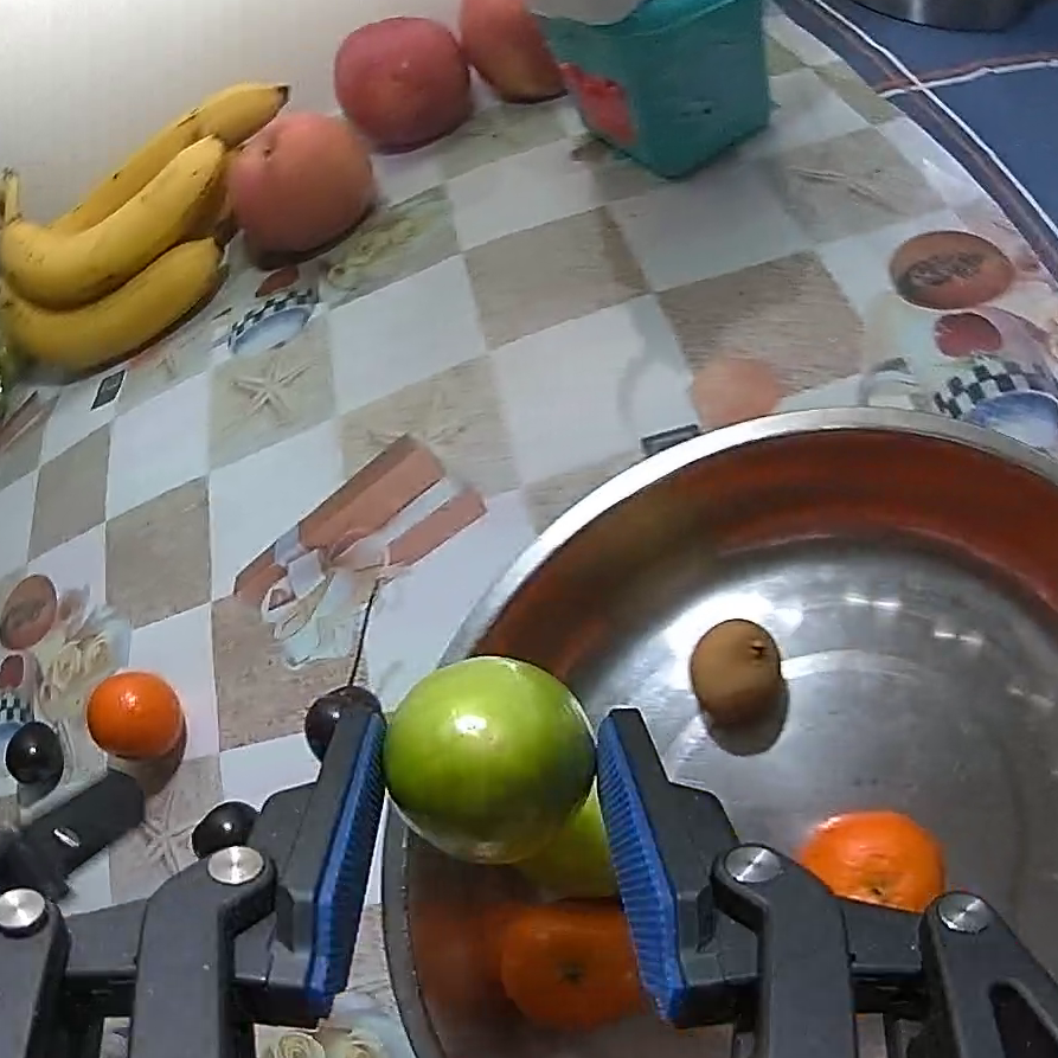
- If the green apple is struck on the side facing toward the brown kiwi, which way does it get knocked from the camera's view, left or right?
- Left.
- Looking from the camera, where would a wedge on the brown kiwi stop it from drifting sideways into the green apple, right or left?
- Left.
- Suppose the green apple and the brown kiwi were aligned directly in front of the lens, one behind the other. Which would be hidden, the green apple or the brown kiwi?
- The brown kiwi.
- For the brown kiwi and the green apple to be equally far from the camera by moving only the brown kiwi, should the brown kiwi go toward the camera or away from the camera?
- Toward the camera.
